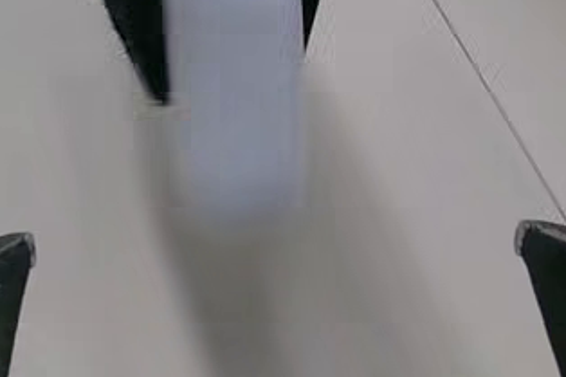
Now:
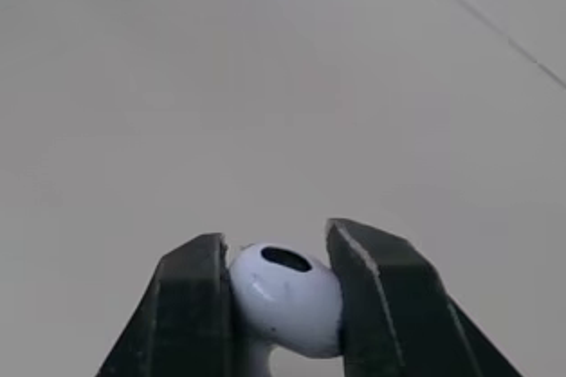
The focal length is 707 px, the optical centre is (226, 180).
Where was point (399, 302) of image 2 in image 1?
on the gripper
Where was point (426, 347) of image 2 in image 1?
on the gripper
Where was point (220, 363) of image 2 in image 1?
on the gripper
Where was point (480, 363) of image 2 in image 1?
on the gripper
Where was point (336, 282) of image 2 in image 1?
on the gripper
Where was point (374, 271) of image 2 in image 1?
on the gripper
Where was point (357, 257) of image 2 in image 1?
on the gripper
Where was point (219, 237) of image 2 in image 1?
on the gripper
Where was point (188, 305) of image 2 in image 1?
on the gripper
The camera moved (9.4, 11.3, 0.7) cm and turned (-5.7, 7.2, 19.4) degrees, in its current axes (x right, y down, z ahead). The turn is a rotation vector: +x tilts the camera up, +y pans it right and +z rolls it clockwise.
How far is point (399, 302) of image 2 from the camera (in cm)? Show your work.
Match in image 1: it moves with the camera, so can't triangulate
Depth ≈ 7.4 cm
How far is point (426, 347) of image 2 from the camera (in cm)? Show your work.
Match in image 1: it moves with the camera, so can't triangulate
Depth ≈ 6.9 cm
